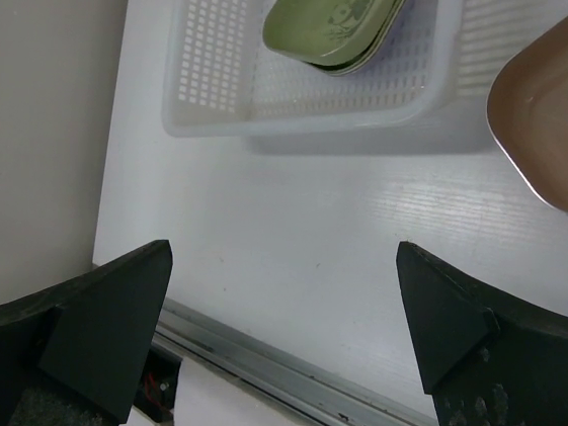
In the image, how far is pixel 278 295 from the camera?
0.481m

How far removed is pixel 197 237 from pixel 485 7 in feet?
1.485

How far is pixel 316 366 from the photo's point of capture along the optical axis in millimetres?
441

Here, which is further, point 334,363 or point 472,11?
point 334,363

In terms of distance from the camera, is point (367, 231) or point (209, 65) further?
point (209, 65)

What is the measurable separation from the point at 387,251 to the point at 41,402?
347mm

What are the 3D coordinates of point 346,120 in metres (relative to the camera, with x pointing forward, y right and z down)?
(0.306, 0.049, -0.072)

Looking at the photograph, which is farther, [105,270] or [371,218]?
[371,218]

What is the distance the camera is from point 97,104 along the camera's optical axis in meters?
0.841

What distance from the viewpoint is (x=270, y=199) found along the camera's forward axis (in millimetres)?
499

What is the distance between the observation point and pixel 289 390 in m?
0.466

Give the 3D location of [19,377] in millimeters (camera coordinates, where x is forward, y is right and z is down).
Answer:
(72, -47, 29)

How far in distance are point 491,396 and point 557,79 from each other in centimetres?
31.2

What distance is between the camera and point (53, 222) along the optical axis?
0.809 metres

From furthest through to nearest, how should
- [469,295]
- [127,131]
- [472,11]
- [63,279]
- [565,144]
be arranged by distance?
[63,279], [127,131], [472,11], [565,144], [469,295]

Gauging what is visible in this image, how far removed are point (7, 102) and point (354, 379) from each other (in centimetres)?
76.0

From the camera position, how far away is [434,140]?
14.37 inches

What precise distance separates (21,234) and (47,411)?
0.830 metres

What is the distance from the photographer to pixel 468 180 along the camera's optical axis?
343 mm

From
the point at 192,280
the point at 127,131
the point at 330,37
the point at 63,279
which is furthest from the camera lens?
the point at 63,279

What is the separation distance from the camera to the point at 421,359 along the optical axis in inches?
4.74

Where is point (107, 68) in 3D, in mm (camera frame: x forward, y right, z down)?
(846, -376, -309)

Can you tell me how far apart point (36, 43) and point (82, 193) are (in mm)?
300
